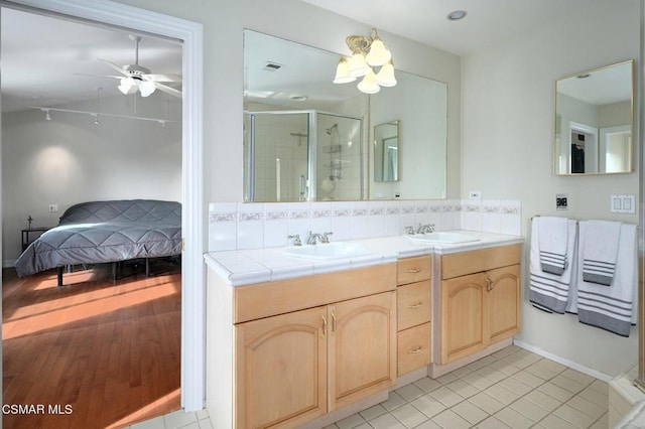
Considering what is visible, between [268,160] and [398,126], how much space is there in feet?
3.90

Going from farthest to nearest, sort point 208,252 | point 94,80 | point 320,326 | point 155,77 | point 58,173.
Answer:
point 58,173 → point 94,80 → point 155,77 → point 208,252 → point 320,326

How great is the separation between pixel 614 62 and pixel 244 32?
7.46 feet

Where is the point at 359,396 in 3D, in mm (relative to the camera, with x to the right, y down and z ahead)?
(189, 937, 1615)

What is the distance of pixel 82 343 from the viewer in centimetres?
245

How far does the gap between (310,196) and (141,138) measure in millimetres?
4914

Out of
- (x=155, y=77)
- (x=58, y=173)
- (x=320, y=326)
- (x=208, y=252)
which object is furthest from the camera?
(x=58, y=173)

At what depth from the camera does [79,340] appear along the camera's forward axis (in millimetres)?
2498

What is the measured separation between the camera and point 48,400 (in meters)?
1.74

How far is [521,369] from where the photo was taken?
2.14 meters

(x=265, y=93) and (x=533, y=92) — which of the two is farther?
(x=533, y=92)

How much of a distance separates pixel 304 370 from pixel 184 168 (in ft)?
3.89

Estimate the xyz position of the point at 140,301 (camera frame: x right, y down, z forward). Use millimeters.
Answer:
(-1995, 956, 3439)

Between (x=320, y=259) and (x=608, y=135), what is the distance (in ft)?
6.43

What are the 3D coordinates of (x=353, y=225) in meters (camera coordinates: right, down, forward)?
(0.22, 0.08, 2.27)

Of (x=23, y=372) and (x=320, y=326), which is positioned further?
(x=23, y=372)

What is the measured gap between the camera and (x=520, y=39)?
7.93 ft

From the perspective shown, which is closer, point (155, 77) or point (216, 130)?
point (216, 130)

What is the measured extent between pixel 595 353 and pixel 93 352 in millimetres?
3477

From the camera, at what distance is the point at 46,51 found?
300 cm

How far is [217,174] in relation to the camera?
1.78 metres

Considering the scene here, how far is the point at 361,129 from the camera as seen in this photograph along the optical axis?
235cm

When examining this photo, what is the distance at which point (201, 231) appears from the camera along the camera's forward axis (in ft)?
5.64
